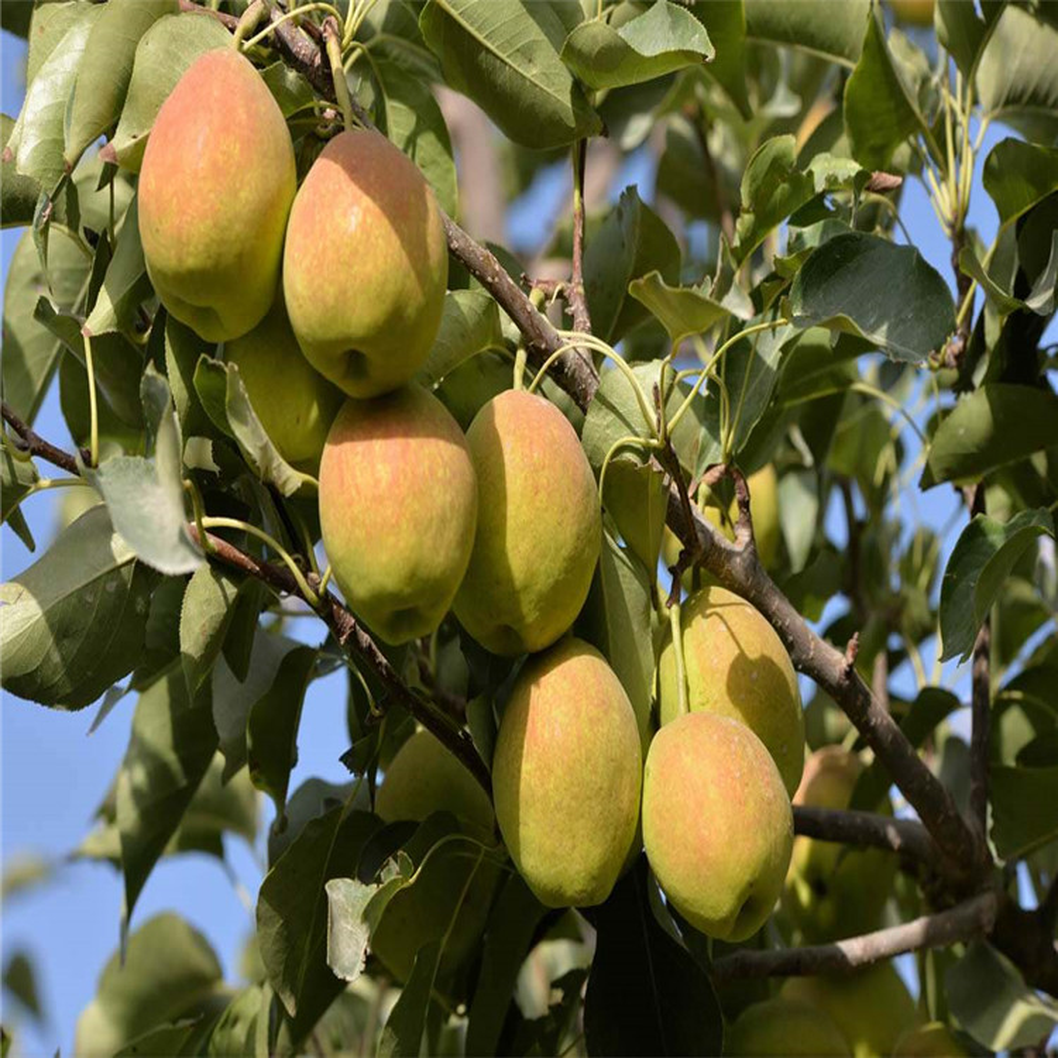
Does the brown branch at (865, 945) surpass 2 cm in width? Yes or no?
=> no
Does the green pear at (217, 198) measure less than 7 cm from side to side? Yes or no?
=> yes
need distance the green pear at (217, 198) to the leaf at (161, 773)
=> around 28.8 cm
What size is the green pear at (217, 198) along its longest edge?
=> around 7.8 cm
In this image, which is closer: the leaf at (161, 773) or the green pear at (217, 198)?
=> the green pear
